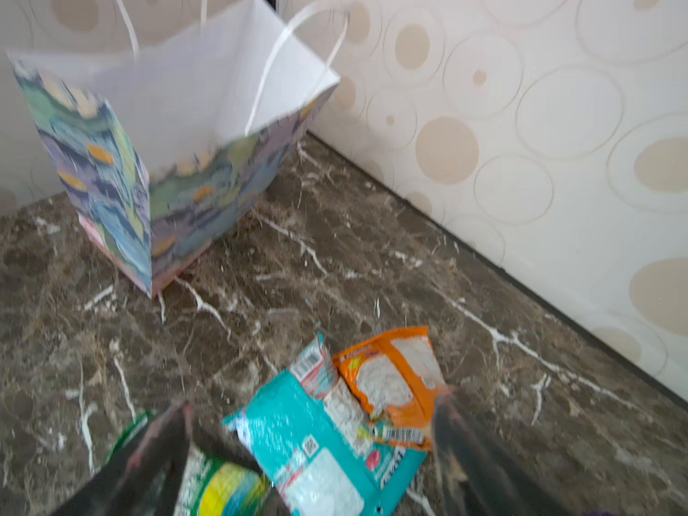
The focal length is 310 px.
[request] Identify whether the end effector should move up or down in the wrist image to point at the teal packet located at (313, 456).
[reply] Down
[request] What is the current distance between the fingertips and the orange packet located at (395, 374)?
[reply] 24 cm
[request] Along the direction of approach, how far does the teal packet located at (313, 456) lie ahead of the tips?
[reply] 11 cm
